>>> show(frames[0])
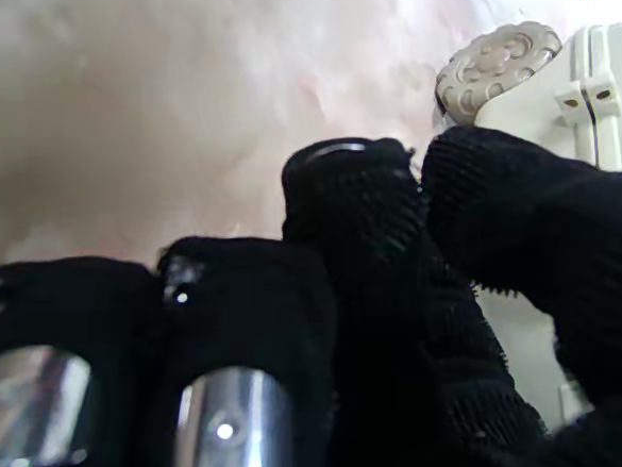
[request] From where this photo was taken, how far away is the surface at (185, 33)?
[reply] approx. 14.1 cm
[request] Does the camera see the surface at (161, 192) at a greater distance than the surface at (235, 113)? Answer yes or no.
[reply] no
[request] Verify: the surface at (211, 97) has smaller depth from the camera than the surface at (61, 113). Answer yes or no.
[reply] no
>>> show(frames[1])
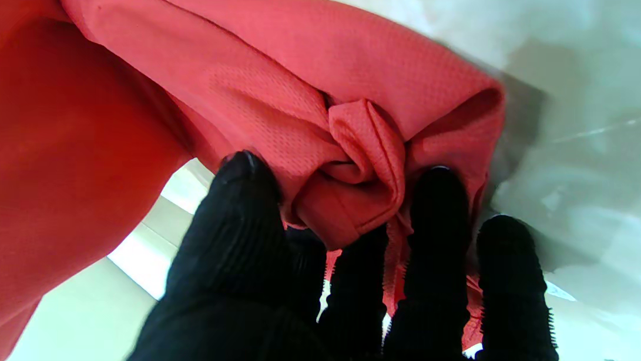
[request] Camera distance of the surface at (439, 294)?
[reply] approx. 10.1 cm
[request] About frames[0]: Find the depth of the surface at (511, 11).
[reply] approx. 46.5 cm
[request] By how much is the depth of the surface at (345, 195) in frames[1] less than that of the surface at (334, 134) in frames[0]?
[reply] 8.4 cm
